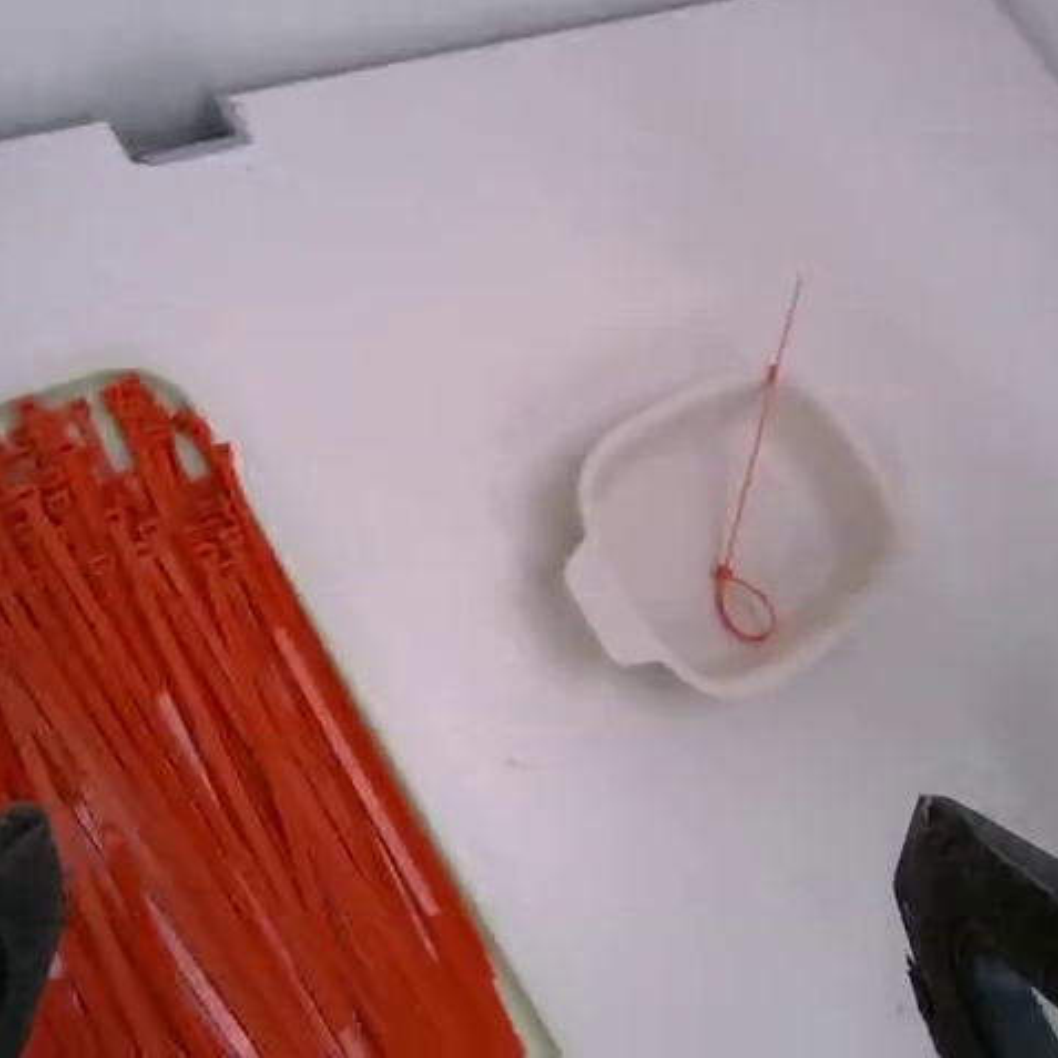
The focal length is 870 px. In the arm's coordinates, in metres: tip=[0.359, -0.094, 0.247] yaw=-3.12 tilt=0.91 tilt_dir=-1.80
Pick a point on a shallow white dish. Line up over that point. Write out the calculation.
Shallow white dish: pixel (659, 482)
Spot straight below the gripper: (262, 896)
Error right in the image ≈ 0.195 m
Error up in the image ≈ 0.211 m
Image right, in the arm's axes = (cos(yaw), sin(yaw)) = (cos(-3.12), sin(-3.12)) = (-1.000, -0.022)
Image up, in the arm's axes = (-sin(yaw), cos(yaw)) = (0.022, -1.000)
Move = error right × image right + error up × image up = 0.195 × (-1.000, -0.022) + 0.211 × (0.022, -1.000) = (-0.190, -0.215) m
New position = tip + move = (0.359, -0.094) + (-0.190, -0.215) = (0.169, -0.309) m
Length of the move = √((-0.190)² + (-0.215)²) = 0.287 m
Lined up before the move (within 0.02 m)? 0.287 ≥ 0.02, so no
